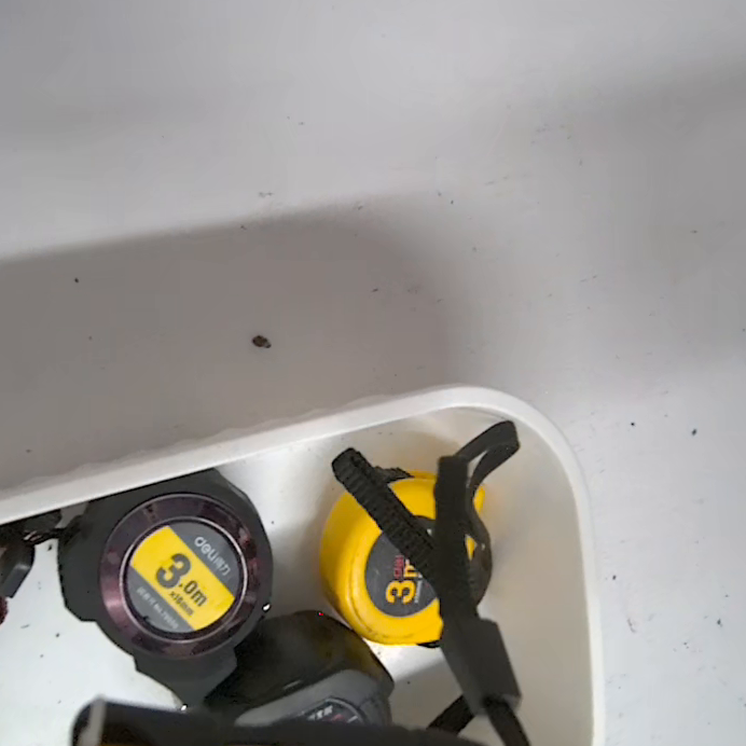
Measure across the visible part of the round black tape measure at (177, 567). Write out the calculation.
Physical span ≈ 5.5 cm
Edges: (113, 642), (241, 493)
Apparent span = √((241 - 113)² + (642 - 493)²) = 196 px
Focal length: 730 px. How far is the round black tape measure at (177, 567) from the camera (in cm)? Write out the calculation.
Depth = focal length × physical span / apparent span = 730 × 5.5 / 196 = 20.5 cm
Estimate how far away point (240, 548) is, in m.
0.222
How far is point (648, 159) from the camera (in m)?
0.290
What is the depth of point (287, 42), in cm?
23.8
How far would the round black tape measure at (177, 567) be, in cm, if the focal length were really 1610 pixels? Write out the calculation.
Depth = focal length × physical span / apparent span = 1610 × 5.5 / 196 = 45.2 cm
